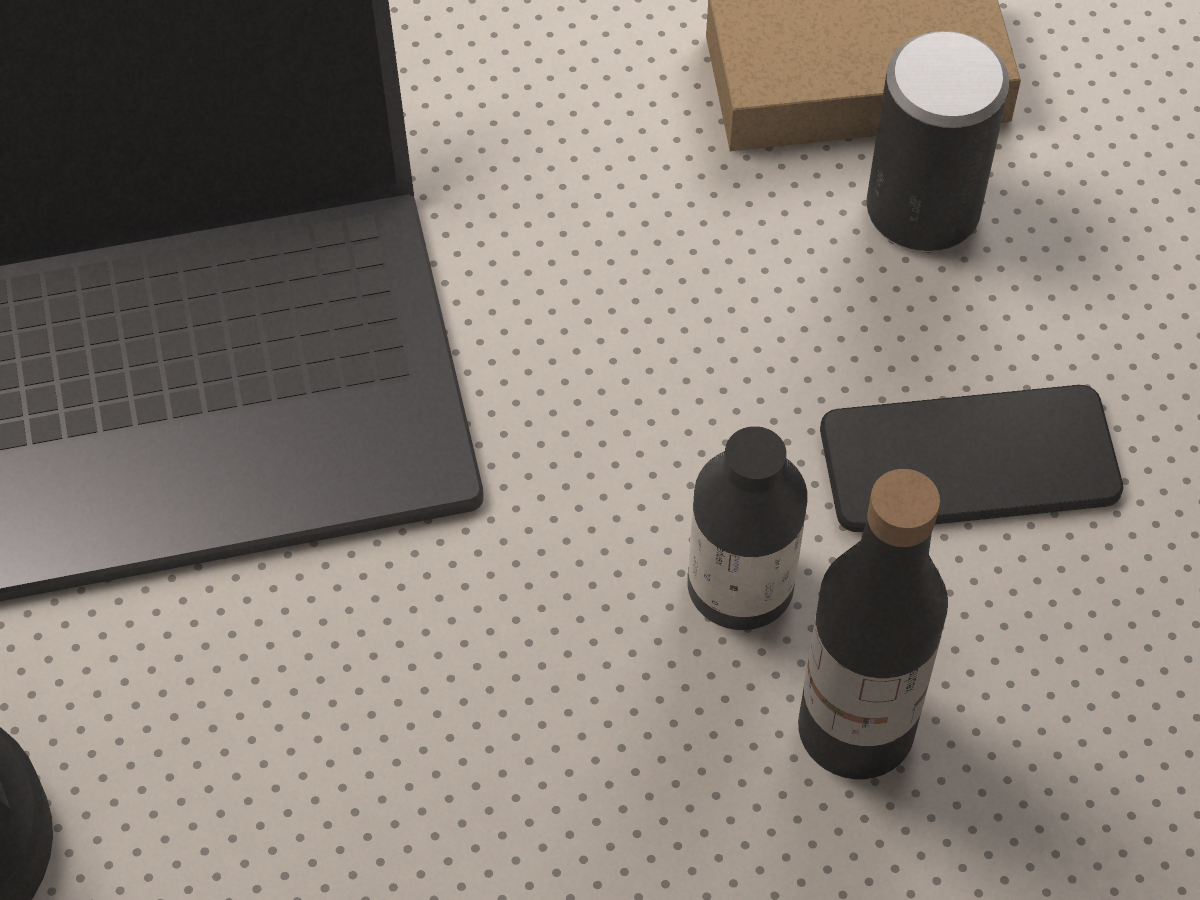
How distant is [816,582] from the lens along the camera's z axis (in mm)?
1384

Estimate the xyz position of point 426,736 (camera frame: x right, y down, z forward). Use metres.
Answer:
(-0.088, 0.146, 1.336)

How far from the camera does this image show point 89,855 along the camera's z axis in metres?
1.301

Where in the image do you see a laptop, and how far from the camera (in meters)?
[211,289], 1.463 meters

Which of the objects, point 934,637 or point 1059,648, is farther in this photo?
point 1059,648

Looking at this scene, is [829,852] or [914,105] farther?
[914,105]

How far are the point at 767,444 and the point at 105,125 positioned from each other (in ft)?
1.382

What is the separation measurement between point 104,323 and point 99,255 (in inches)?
1.87

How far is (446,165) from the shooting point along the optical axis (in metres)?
1.525

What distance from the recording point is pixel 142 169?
1451 millimetres

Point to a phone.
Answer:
(978, 453)

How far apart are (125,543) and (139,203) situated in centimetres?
20.5

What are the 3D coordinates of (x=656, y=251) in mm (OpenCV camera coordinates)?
(32, -113, 1495)

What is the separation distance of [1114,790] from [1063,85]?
45.6 cm

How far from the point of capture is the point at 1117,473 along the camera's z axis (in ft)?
4.629

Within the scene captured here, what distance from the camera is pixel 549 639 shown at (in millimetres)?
1365

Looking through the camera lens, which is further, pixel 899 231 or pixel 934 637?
pixel 899 231

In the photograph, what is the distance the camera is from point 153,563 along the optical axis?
4.511 ft

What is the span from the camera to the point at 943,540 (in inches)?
55.04
